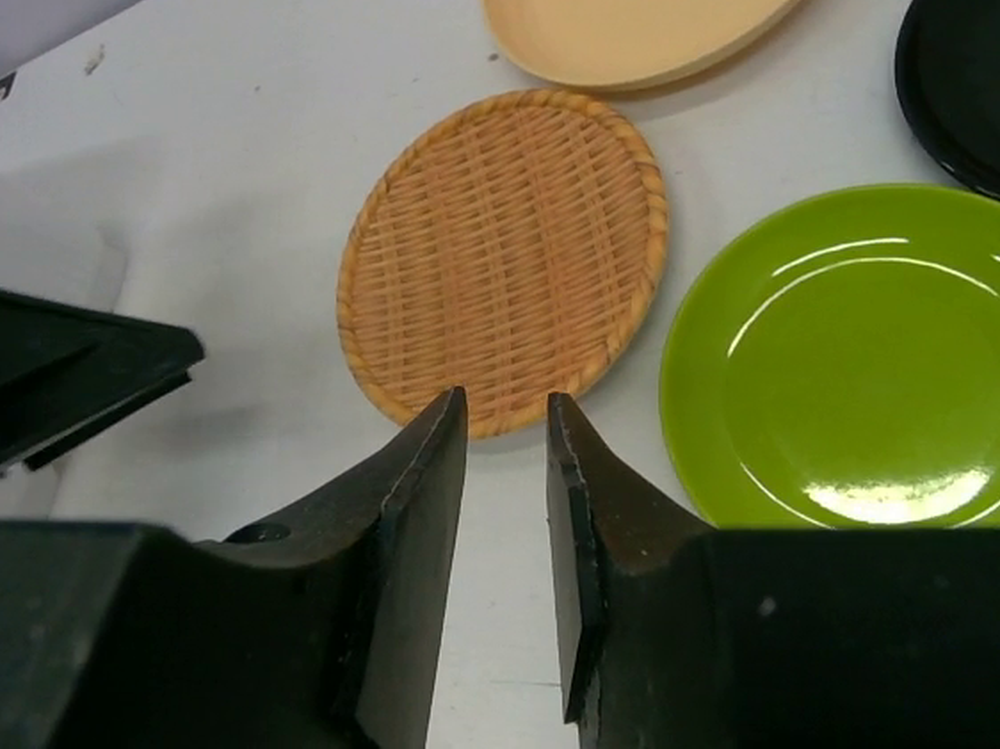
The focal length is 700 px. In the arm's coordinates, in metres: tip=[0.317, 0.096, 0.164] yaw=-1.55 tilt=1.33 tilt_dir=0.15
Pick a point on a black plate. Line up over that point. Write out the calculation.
Black plate: at (999, 68)
Where the gripper would land: (695, 510)
Offset right in the image: about 0.133 m
Offset up in the image: about 0.151 m
Image right, in the arm's axes = (cos(yaw), sin(yaw)) = (cos(-1.55), sin(-1.55)) = (0.021, -1.000)
Image up, in the arm's axes = (-sin(yaw), cos(yaw)) = (1.000, 0.021)
Move = offset right * image right + offset up * image up = 0.133 * (0.021, -1.000) + 0.151 * (1.000, 0.021) = (0.154, -0.130) m
New position = tip + move = (0.317, 0.096) + (0.154, -0.130) = (0.471, -0.034) m
Length of the move = sqrt(0.154^2 + (-0.130)^2) = 0.202 m
Already lined up (within 0.02 m)? 0.202 >= 0.02, so no
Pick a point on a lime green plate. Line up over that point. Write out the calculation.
Lime green plate: at (883, 358)
Where the gripper would land: (695, 510)
Offset right in the image: about 0.075 m
Offset up in the image: about 0.046 m
Image right, in the arm's axes = (cos(yaw), sin(yaw)) = (cos(-1.55), sin(-1.55)) = (0.021, -1.000)
Image up, in the arm's axes = (-sin(yaw), cos(yaw)) = (1.000, 0.021)
Move = offset right * image right + offset up * image up = 0.075 * (0.021, -1.000) + 0.046 * (1.000, 0.021) = (0.048, -0.074) m
New position = tip + move = (0.317, 0.096) + (0.048, -0.074) = (0.365, 0.022) m
Length of the move = sqrt(0.048^2 + (-0.074)^2) = 0.088 m
Already lined up (within 0.02 m)? 0.088 >= 0.02, so no
